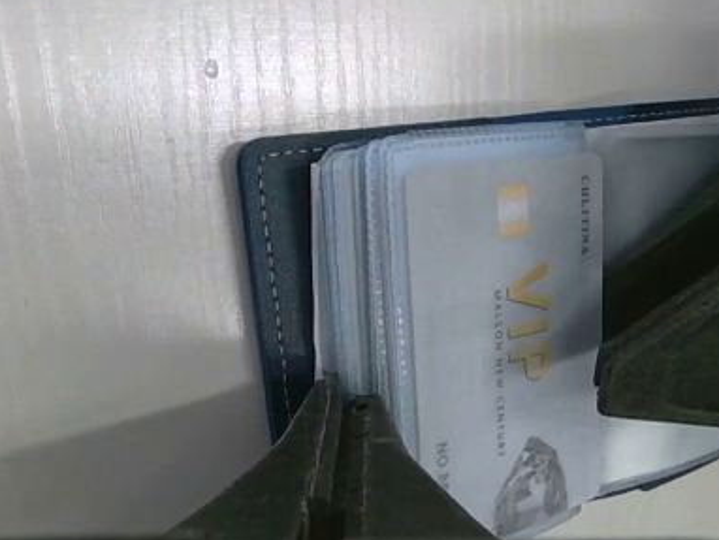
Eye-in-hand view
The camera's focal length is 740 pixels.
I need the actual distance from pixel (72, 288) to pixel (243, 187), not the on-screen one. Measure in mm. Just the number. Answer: 36
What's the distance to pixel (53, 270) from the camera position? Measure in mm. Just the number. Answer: 126
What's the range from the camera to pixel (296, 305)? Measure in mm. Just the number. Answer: 146
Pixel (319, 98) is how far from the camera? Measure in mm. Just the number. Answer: 148
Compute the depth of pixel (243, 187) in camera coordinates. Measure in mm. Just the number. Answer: 141
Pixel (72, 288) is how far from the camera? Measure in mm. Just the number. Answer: 128
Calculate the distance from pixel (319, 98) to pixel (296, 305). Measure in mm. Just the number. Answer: 41
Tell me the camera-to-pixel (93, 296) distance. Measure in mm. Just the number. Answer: 130
